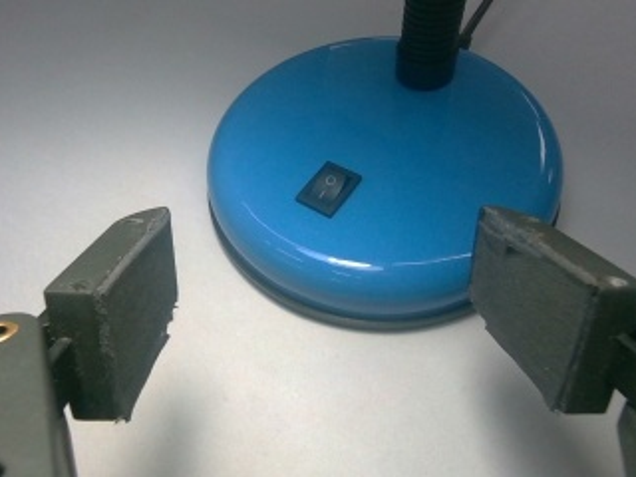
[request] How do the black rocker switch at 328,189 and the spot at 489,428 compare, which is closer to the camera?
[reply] The spot at 489,428.
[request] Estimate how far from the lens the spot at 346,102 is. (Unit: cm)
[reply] 18.2 centimetres.
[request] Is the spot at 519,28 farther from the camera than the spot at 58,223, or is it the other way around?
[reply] The spot at 519,28.
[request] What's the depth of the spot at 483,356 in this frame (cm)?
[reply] 14.7 centimetres.
